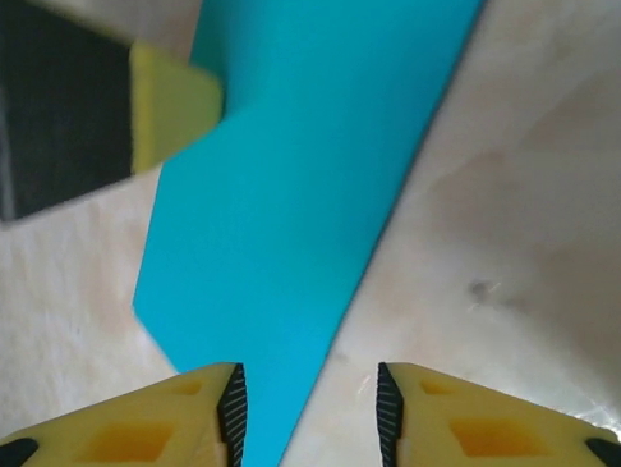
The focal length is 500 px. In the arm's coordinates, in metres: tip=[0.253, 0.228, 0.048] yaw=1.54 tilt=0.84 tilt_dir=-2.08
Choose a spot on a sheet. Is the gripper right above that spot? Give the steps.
Sheet: at (322, 115)
Going straight down, the gripper lands at: (426, 330)
Error right in the picture ~ -0.033 m
Error up in the picture ~ 0.052 m
Picture right, in the arm's axes = (cos(yaw), sin(yaw)) = (cos(1.54), sin(1.54)) = (0.031, 1.000)
Picture up, in the arm's axes = (-sin(yaw), cos(yaw)) = (-1.000, 0.031)
Move = error right * picture right + error up * picture up = -0.033 * (0.031, 1.000) + 0.052 * (-1.000, 0.031) = (-0.053, -0.031) m
Target = tip + move = (0.253, 0.228) + (-0.053, -0.031) = (0.200, 0.197) m
Distance to move = sqrt((-0.053)**2 + (-0.031)**2) = 0.061 m
Lined up (within 0.02 m)? 0.061 >= 0.02, so no
